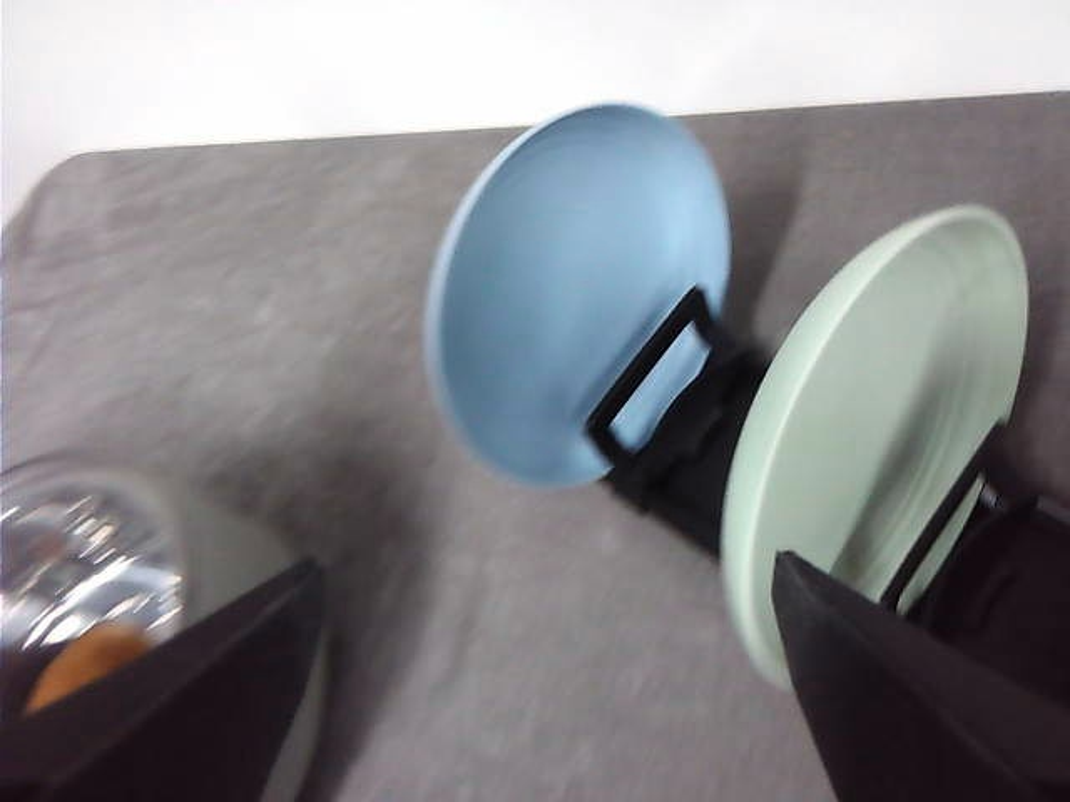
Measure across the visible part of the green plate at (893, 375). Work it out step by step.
Actual span ≈ 18.9 cm
Opposite edges: (730, 608), (1005, 223)
Span in pixels = √((1005 - 730)² + (608 - 223)²) = 473 px
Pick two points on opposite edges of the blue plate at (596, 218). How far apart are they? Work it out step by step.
Actual span ≈ 19.3 cm
Opposite edges: (463, 439), (679, 125)
Span in pixels = √((679 - 463)² + (439 - 125)²) = 381 px
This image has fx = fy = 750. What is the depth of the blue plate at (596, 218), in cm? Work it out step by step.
Distance from the camera = focal length × actual span / span in pixels = 750 × 19.3 / 381 = 38.0 cm
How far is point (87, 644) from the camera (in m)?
0.41
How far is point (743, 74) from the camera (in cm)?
55.4
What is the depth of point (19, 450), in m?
0.65
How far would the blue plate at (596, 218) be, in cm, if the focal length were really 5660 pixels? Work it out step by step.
Distance from the camera = focal length × actual span / span in pixels = 5660 × 19.3 / 381 = 286.7 cm
